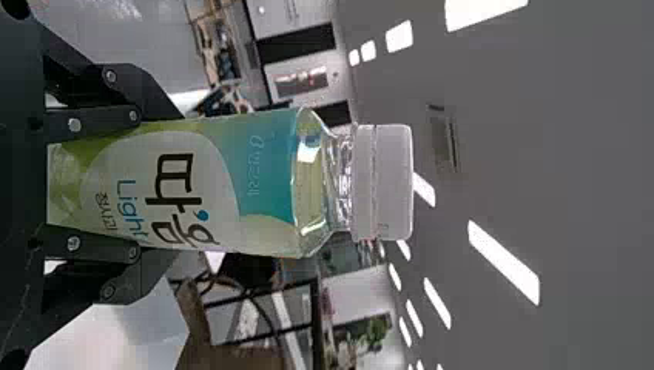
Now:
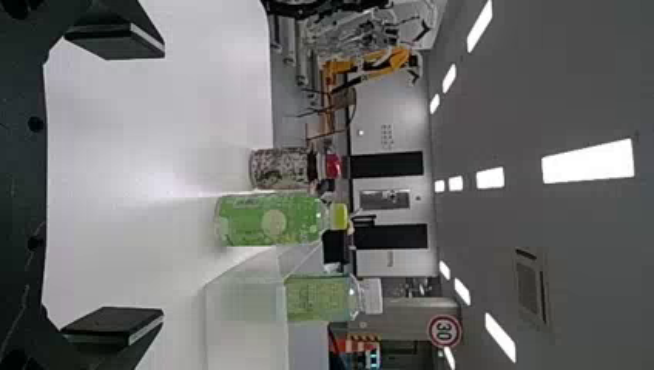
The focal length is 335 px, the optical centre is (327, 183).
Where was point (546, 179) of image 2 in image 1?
[450, 26]
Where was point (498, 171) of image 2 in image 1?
[406, 27]
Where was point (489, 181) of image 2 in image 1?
[399, 40]
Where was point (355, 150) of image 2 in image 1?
[259, 32]
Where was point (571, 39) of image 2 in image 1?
out of view
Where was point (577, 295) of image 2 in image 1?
[481, 135]
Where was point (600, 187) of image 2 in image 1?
[499, 23]
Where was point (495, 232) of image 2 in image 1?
[410, 93]
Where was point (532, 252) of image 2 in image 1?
[439, 104]
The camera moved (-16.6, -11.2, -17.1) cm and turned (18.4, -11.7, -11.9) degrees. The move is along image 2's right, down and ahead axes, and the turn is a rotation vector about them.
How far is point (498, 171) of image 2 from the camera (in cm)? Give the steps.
Same point in image 1: (406, 27)
Lens distortion: small
Without the rotation = (406, 27) rotated by (-18.4, 11.7, 11.9) degrees = (493, 163)
Parallax in y = 163 - 171 = -8 px, too small to triangulate
Estimated depth ≈ 460.5 cm
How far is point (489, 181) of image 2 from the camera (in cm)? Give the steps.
Same point in image 1: (399, 40)
Lens distortion: small
Without the rotation = (399, 40) rotated by (-18.4, 11.7, 11.9) degrees = (484, 174)
Parallax in y = 174 - 181 = -7 px, too small to triangulate
Estimated depth ≈ 490.9 cm
